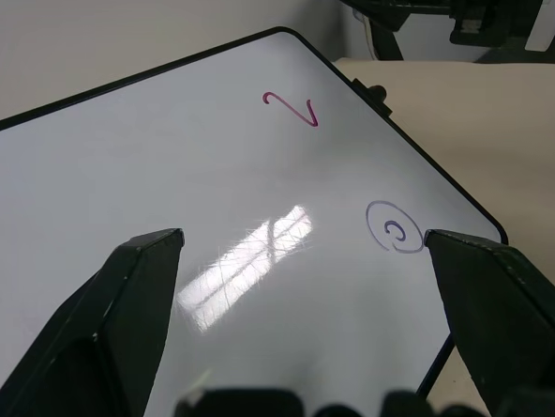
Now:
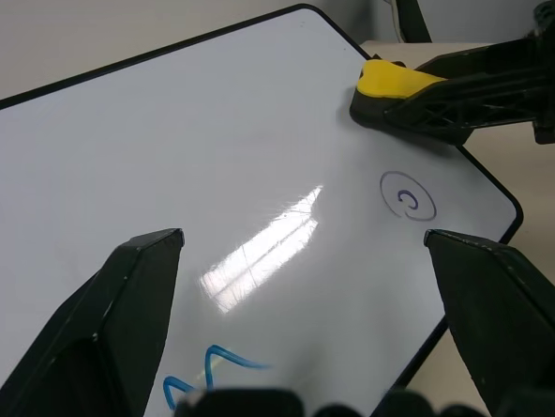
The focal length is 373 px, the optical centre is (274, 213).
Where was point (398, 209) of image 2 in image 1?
[386, 242]
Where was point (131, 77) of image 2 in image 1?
[101, 106]
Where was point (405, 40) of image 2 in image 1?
[378, 57]
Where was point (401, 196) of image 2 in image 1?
[388, 227]
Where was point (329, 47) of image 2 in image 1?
[309, 71]
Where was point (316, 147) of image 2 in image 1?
[300, 178]
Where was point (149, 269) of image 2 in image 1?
on the gripper
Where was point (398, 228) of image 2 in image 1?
[387, 262]
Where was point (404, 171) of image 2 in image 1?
[390, 200]
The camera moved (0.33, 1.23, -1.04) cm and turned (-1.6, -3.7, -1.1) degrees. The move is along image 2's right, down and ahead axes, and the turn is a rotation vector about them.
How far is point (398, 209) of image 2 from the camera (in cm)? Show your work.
In image 1: (386, 242)
Lens distortion: small
Without the rotation = (386, 242) rotated by (1.6, 3.7, 1.1) degrees = (412, 234)
Parallax in y = 234 - 209 = 25 px
Pixels from centre = 234 - 213 = 21 px
Depth = (focal length * move down - pixels from centre * move ahead) / parallax = (373 * 1.23 - 21 * (-1.04)) / 25 = (458.79 - (-21.84)) / 25 = 480.63 / 25 = 19.2 cm
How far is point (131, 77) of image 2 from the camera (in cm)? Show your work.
In image 1: (101, 106)
Lens distortion: small
Without the rotation = (101, 106) rotated by (1.6, 3.7, 1.1) degrees = (130, 95)
Parallax in y = 95 - 77 = 18 px
Pixels from centre = 95 - 213 = -118 px
Depth = (focal length * move down - pixels from centre * move ahead) / parallax = (373 * 1.23 - (-118) * (-1.04)) / 18 = (458.79 - 122.72) / 18 = 336.07 / 18 = 18.7 cm
